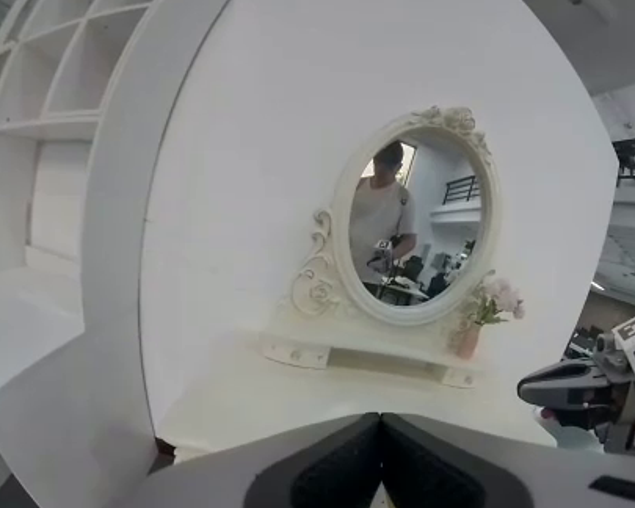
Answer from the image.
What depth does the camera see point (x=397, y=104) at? Roughly 0.638 m
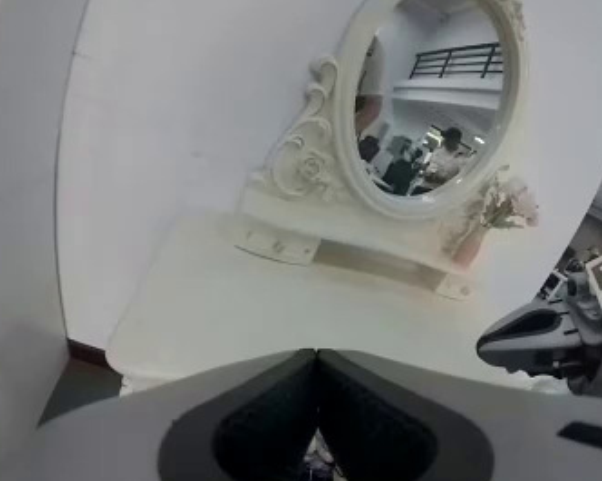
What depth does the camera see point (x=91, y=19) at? Roughly 0.405 m
